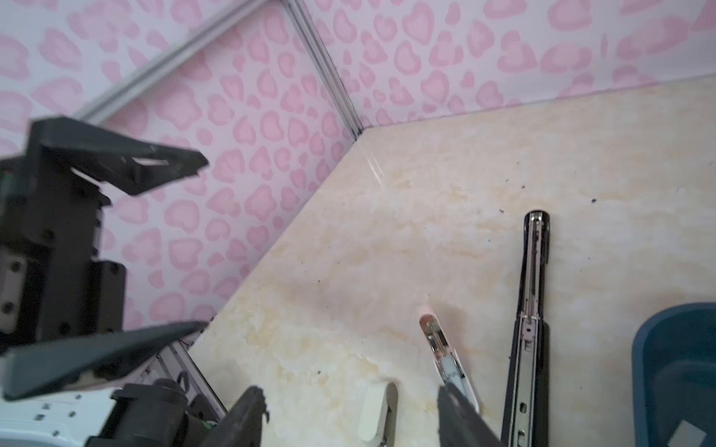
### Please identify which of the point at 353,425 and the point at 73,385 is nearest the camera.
point at 73,385

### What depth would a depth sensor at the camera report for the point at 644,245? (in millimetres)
328

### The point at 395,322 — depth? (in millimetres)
407

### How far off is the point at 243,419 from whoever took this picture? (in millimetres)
76

